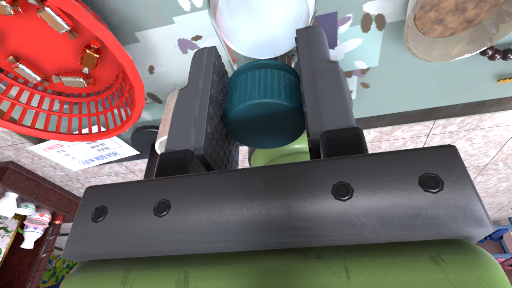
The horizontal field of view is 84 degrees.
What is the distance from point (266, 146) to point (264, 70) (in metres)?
0.032

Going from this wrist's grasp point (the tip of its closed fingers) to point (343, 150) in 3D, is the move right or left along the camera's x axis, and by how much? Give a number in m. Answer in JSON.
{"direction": "right", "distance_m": 0.019}

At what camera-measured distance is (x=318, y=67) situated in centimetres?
9.4

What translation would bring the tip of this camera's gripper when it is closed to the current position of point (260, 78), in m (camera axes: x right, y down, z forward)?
(-0.002, 0.008, -0.024)

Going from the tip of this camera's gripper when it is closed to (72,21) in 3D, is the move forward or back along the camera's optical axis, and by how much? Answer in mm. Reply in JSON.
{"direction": "forward", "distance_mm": 226}

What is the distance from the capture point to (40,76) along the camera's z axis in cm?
41.3

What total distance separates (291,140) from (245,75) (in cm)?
3.2

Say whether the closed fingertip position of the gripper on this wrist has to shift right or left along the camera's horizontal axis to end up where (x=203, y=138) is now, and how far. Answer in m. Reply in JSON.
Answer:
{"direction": "left", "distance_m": 0.020}

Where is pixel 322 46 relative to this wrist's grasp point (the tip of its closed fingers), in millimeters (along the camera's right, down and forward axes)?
(20, -2, -28)

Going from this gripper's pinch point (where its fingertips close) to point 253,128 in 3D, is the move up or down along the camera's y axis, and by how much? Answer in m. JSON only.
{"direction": "down", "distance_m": 0.026}

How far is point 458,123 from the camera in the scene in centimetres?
129.8

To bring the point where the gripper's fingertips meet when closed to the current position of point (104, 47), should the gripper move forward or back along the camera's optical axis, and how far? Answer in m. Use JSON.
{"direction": "forward", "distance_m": 0.258}

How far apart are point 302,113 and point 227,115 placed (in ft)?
0.091

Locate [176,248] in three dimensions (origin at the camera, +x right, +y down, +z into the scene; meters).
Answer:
(-0.018, 0.023, 0.064)

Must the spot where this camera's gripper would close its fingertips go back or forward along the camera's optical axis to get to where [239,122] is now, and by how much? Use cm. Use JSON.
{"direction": "back", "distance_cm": 2.0}

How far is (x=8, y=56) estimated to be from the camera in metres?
0.387

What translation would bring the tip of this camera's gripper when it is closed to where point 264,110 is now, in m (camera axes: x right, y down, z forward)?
(-0.001, 0.020, -0.026)

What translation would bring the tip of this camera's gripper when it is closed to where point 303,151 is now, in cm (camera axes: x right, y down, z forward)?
(5.3, 4.1, 21.2)

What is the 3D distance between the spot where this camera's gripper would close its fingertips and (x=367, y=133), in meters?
1.341

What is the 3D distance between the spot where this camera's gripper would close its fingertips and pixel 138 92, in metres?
0.286
